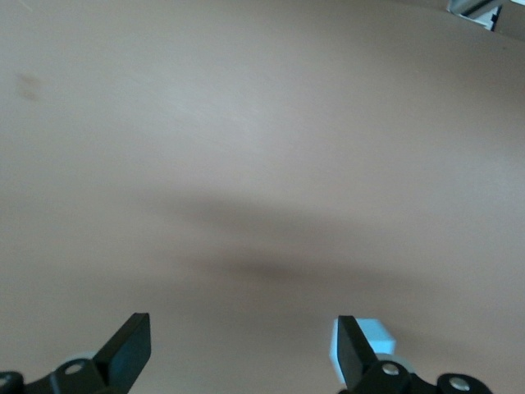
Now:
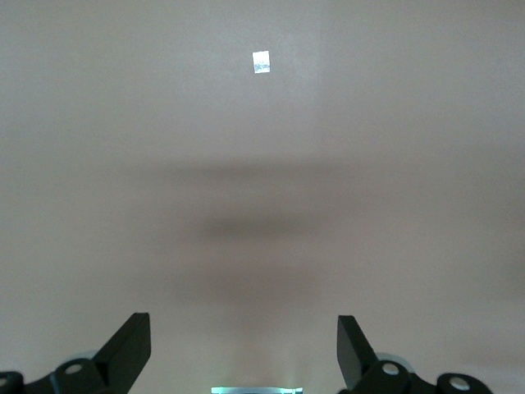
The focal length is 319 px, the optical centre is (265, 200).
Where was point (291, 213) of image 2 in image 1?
[40, 285]
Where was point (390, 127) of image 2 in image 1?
[177, 207]
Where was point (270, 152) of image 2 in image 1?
[20, 203]
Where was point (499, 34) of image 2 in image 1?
[309, 133]
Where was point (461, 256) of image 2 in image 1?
[256, 381]
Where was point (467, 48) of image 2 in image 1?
[273, 138]
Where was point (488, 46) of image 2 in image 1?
[297, 142]
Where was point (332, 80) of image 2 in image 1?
[110, 135]
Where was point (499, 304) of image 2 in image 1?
out of view
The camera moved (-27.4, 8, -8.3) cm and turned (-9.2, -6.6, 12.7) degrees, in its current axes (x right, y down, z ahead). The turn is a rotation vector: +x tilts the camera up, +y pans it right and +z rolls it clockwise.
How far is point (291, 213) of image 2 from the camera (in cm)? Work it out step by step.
In image 1: (40, 285)
Lens distortion: small
With the camera's turn undone = (40, 285) rotated by (9.2, 6.6, -12.7) degrees = (114, 267)
Disparity in x = 114 - 291 = -177 px
Pixels from centre = 114 - 265 = -151 px
Depth = (focal length · move right - pixels from centre · move ahead) / disparity = (319 · (-27.4) - (-151) · (-8.3)) / (-177) = (-8740.6 - 1253.3) / (-177) = -9993.9 / (-177) = 56.5 cm
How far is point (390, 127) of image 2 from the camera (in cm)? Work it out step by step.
In image 1: (177, 207)
Lens distortion: small
With the camera's turn undone = (177, 207) rotated by (9.2, 6.6, -12.7) degrees = (213, 171)
Disparity in x = 213 - 390 = -177 px
Pixels from centre = 213 - 265 = -52 px
Depth = (focal length · move right - pixels from centre · move ahead) / disparity = (319 · (-27.4) - (-52) · (-8.3)) / (-177) = (-8740.6 - 431.6) / (-177) = -9172.2 / (-177) = 51.8 cm
